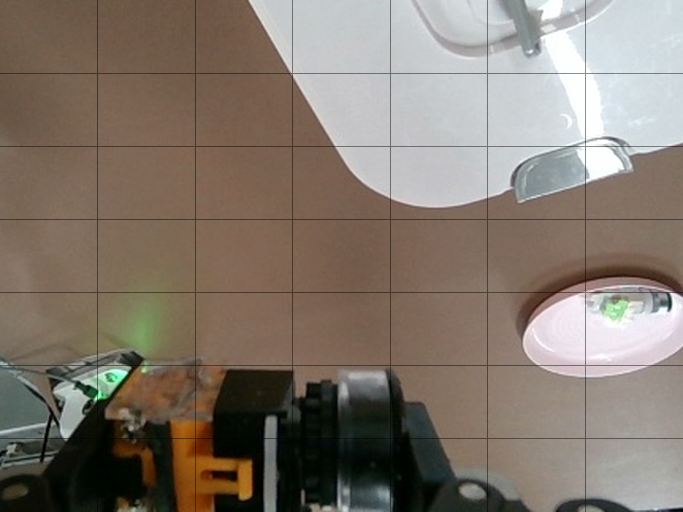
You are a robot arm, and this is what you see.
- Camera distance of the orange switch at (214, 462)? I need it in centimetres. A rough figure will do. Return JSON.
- {"estimate_cm": 13}
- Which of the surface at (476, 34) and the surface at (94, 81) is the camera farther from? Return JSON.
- {"estimate": "surface at (94, 81)"}
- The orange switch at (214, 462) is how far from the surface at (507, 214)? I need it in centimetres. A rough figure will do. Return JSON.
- {"estimate_cm": 52}
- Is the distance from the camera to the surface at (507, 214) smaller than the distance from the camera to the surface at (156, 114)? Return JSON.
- {"estimate": false}
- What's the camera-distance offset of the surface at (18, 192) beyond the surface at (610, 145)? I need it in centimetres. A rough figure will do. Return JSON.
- {"estimate_cm": 24}
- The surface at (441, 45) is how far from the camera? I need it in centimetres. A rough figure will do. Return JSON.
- {"estimate_cm": 30}
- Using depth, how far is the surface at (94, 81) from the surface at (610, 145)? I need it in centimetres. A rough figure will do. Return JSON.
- {"estimate_cm": 39}
